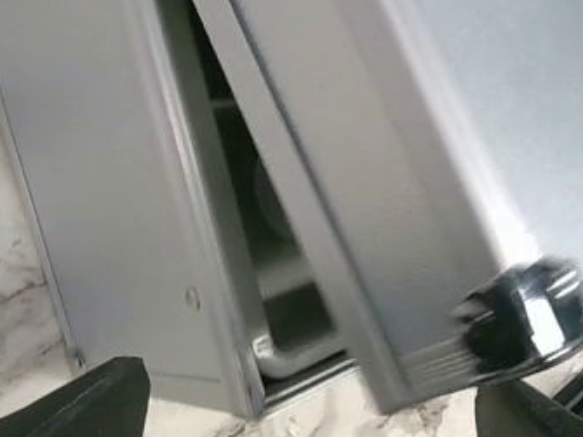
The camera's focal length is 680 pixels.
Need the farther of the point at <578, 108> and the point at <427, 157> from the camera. The point at <578, 108> lies farther out.
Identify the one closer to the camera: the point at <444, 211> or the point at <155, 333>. It looks like the point at <444, 211> is nearer.
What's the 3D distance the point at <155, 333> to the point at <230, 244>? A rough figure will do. ~2 inches
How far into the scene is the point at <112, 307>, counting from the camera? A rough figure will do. Its depth is about 8 inches.
